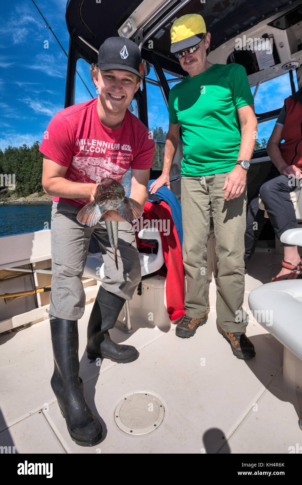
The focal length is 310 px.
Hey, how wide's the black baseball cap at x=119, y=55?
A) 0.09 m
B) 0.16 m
B)

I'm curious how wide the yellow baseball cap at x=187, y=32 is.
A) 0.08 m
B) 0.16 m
B)

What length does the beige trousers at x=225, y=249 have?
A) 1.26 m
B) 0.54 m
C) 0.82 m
C)

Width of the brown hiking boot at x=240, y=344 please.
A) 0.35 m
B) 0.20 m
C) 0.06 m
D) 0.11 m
D)

